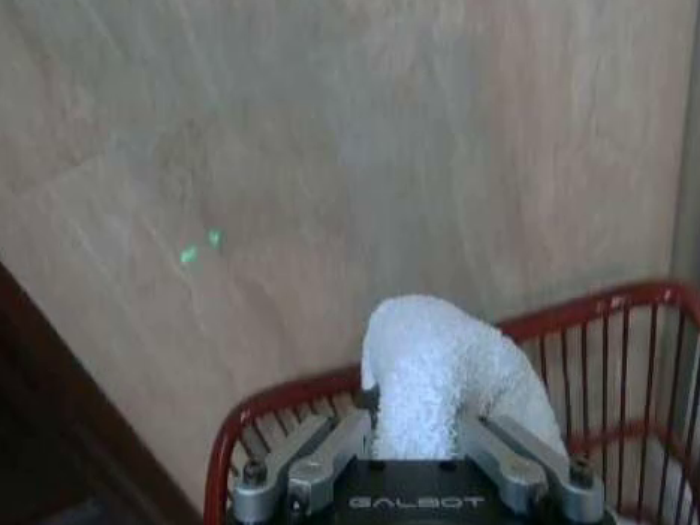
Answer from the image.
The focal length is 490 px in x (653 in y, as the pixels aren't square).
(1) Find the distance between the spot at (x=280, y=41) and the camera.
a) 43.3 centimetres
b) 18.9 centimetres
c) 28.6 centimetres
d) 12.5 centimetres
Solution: c)
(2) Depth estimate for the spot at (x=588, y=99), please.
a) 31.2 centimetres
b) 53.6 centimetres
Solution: a)
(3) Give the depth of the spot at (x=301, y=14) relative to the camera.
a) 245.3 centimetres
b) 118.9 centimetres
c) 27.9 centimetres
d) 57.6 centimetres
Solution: c)
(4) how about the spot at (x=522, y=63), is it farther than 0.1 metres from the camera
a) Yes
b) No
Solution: a)
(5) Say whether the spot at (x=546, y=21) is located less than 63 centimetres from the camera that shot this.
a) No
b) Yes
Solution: b)
